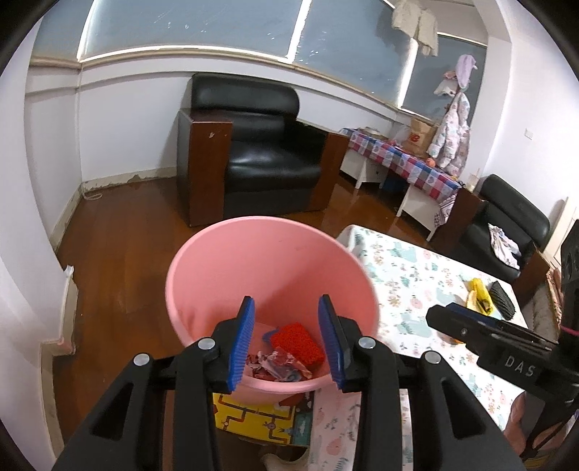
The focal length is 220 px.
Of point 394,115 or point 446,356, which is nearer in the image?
point 446,356

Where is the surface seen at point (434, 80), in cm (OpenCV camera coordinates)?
(164.4, -185.2, 156.8)

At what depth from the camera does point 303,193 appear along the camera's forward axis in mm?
1305

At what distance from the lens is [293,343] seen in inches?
12.80

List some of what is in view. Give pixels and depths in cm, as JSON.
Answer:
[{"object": "wooden floor", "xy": [119, 246], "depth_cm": 86.0}, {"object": "pink bin", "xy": [231, 261], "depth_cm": 30.2}]

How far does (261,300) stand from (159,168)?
1569 mm

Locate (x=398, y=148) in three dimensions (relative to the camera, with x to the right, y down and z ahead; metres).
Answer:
(0.967, -0.853, 1.654)

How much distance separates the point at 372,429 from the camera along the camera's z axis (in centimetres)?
4.1

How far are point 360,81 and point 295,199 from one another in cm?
156.7

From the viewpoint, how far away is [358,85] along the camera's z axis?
5.639ft

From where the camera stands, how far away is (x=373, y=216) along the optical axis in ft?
5.495

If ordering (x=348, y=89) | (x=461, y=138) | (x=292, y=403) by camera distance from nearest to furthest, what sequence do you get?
(x=292, y=403) → (x=461, y=138) → (x=348, y=89)

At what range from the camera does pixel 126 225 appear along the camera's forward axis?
98.6cm

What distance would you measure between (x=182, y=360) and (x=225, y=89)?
5.097 ft

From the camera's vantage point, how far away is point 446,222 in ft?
4.393

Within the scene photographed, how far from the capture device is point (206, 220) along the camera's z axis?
1.095 metres

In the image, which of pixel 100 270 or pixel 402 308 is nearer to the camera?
pixel 402 308

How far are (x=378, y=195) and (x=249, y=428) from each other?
7.353 ft
